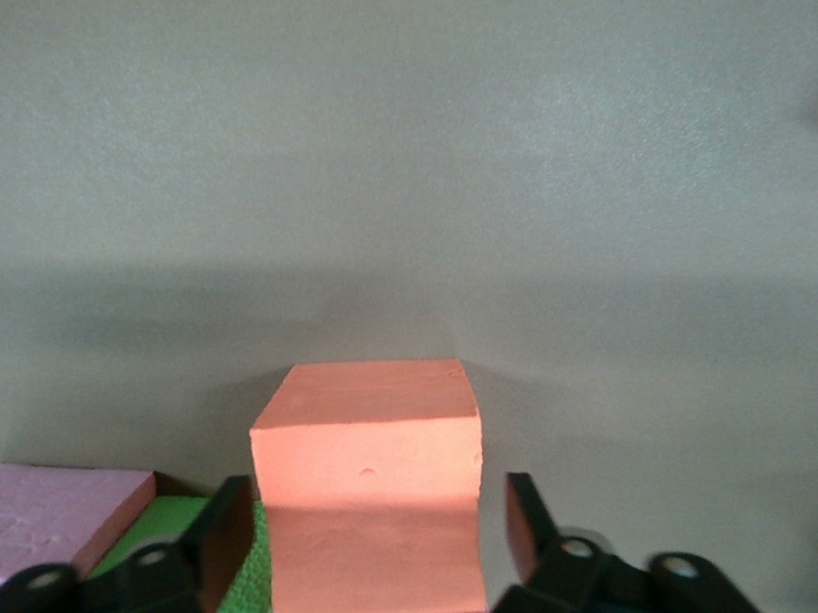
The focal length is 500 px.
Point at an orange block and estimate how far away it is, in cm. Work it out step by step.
Position in the image: (367, 436)
Edge pixels: (258, 489), (479, 485)
Size in the image = √((479 − 258)² + (489 − 485)²) = 221 px
Physical size ≈ 5.9 cm
Depth = focal length × physical size / size in the image = 500 × 5.9 / 221 = 13.3 cm
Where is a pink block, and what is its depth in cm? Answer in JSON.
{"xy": [58, 512], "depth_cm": 17.1}
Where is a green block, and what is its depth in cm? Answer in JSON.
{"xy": [155, 529], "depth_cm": 18.2}
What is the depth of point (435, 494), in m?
0.13
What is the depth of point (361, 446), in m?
0.13
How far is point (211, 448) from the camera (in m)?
0.19
